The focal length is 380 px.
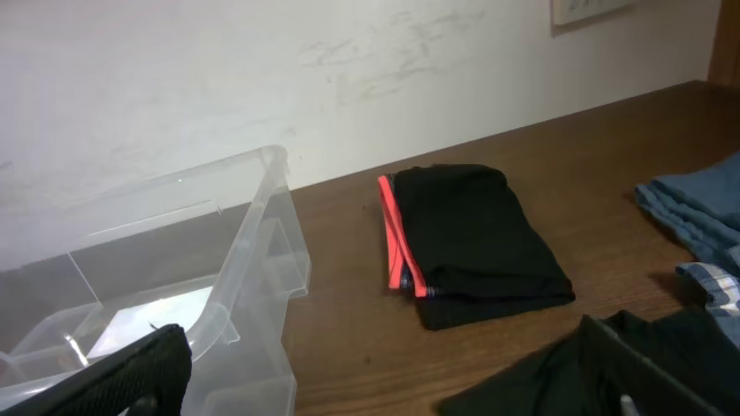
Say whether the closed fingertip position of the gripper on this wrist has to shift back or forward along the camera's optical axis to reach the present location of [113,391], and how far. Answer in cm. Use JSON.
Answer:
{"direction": "back", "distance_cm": 3.0}

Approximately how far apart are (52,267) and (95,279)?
4.6 cm

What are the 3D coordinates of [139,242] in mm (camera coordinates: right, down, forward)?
(-260, 41, 427)

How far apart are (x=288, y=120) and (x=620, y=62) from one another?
0.526 m

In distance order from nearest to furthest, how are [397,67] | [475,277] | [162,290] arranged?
[475,277], [162,290], [397,67]

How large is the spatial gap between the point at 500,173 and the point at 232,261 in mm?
320

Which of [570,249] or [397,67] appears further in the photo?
[397,67]

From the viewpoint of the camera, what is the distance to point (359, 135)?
60.8 centimetres

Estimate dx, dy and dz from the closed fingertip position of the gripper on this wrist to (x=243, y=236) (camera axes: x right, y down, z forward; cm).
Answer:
(-7.8, -1.6, 14.4)

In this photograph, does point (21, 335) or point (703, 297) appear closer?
point (703, 297)

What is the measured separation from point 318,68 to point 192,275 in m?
0.337

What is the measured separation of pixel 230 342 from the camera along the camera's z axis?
205 millimetres

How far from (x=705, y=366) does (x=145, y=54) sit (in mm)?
670

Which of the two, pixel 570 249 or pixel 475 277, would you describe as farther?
pixel 570 249

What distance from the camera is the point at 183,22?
0.514 m

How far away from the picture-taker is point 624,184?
404mm

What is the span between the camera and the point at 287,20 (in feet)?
1.715

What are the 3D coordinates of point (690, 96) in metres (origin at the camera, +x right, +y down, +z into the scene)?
(0.475, -0.161, 0.544)

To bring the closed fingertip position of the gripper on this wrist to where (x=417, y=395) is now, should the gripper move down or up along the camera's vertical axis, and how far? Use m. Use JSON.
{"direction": "down", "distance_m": 0.097}

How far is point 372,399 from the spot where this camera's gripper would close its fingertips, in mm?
199

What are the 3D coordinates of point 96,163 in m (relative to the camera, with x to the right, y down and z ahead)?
(-0.432, -0.069, 0.595)

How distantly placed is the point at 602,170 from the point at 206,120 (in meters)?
0.552

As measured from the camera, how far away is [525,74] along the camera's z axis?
1.904ft

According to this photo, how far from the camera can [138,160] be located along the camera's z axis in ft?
1.963

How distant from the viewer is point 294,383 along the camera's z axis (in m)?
0.293

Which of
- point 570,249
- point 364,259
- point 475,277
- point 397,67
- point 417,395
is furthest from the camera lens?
point 397,67

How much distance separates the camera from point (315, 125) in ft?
1.952
